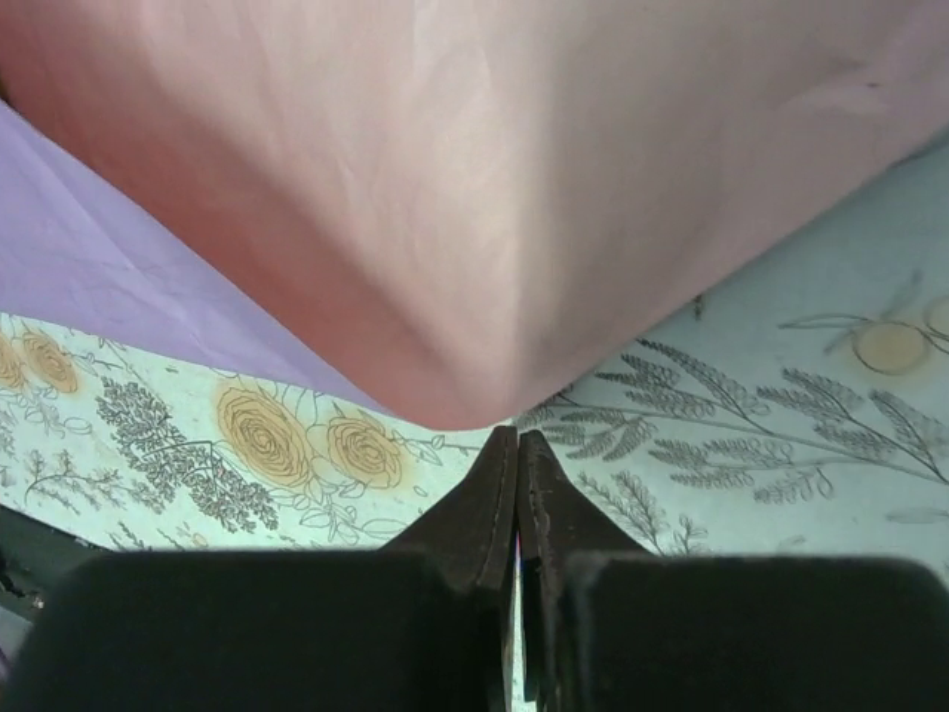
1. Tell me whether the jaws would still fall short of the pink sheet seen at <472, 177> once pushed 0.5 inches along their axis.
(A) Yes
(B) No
(A)
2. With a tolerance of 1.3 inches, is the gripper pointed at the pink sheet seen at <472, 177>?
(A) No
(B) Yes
(A)
